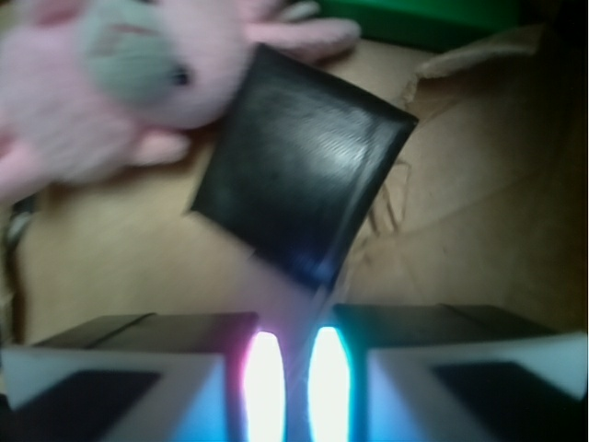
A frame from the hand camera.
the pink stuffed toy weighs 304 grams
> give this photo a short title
pink plush and black square on cardboard
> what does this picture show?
a blurry view from a gripper of a black square object and a pink stuffed toy on a brown cardboard-like surface.
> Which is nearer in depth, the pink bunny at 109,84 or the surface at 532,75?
pink bunny at 109,84
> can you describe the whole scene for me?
a flat, shiny black square object lies on a brown cardboard-like surface, with a pink stuffed toy at the upper left. part of something green shows along the top edge, and the brown surface looks creased and torn on the right. the gripper's two fingers come in from the bottom, with bright pink and cyan glare between them.
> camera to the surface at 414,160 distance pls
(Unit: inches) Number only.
3
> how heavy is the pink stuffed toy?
the pink stuffed toy weighs 304 grams.
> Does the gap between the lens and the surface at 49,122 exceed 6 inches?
No
